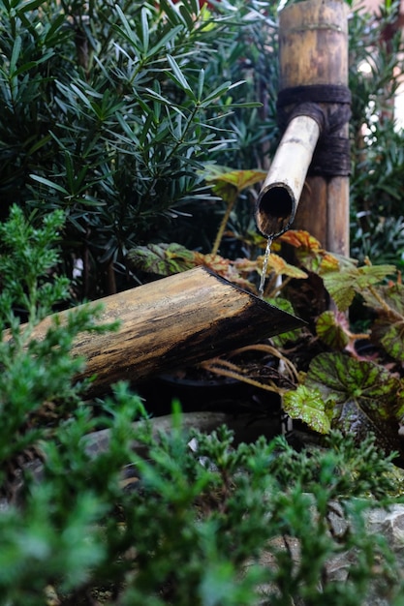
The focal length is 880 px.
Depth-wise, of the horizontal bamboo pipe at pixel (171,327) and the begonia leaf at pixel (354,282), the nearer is the horizontal bamboo pipe.
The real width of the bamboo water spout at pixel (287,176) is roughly four centimetres.
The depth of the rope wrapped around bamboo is one hundred fourteen centimetres.
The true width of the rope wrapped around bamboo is nine centimetres.
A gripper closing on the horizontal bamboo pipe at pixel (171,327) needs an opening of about eight centimetres.
